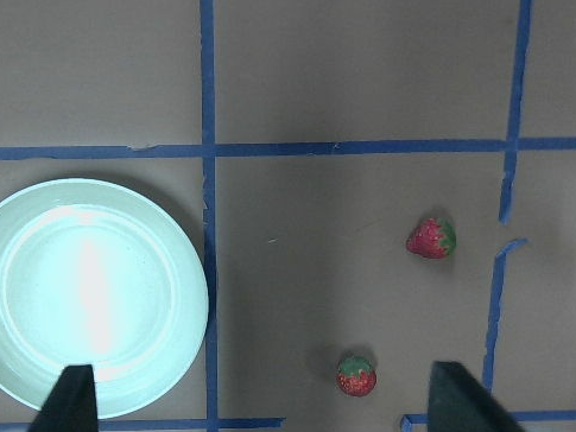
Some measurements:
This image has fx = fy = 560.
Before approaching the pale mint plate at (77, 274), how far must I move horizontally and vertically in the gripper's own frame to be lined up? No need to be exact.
Left by 0.13 meters and down by 0.05 meters
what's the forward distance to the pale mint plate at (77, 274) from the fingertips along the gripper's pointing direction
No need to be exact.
0.28 meters
